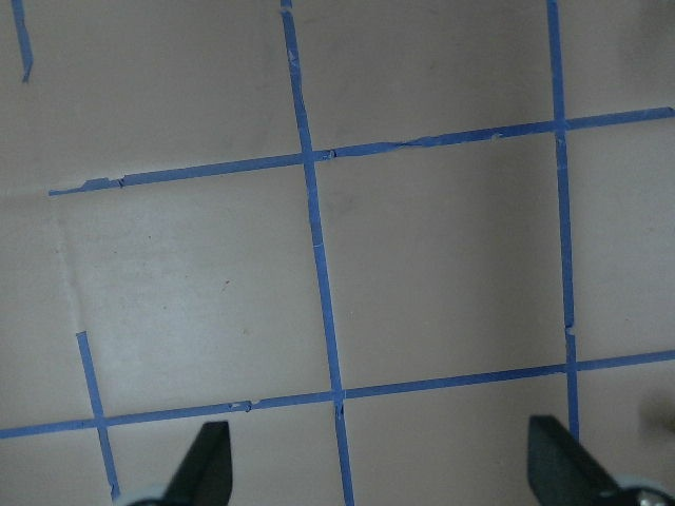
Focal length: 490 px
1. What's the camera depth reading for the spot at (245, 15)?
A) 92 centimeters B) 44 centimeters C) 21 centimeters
B
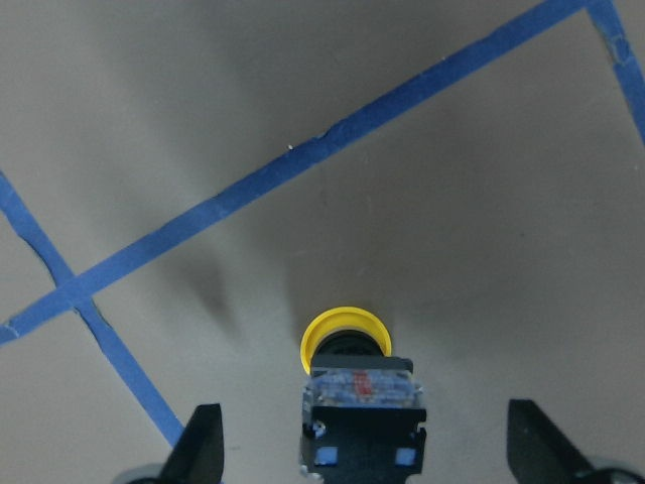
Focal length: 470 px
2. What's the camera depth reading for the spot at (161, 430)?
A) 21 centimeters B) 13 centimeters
A
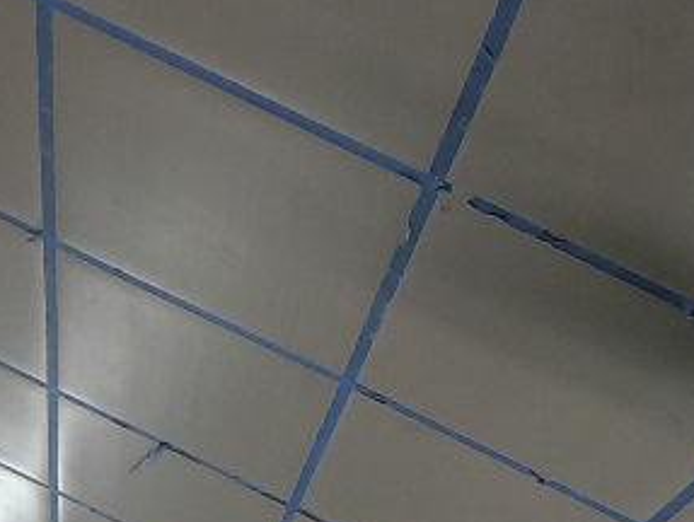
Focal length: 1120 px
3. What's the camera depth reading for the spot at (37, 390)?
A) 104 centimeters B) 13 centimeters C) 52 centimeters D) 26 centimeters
A
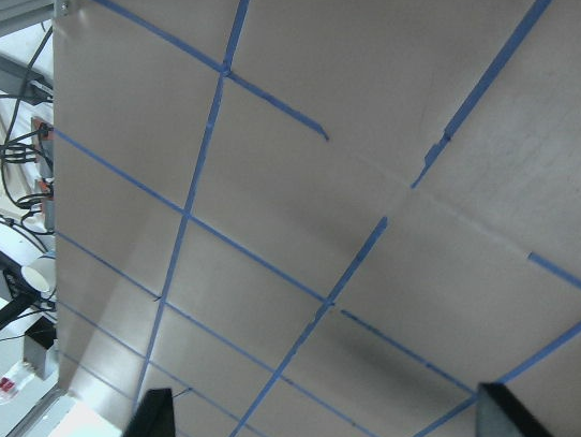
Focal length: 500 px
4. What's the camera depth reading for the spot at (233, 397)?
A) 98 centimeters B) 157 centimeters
A
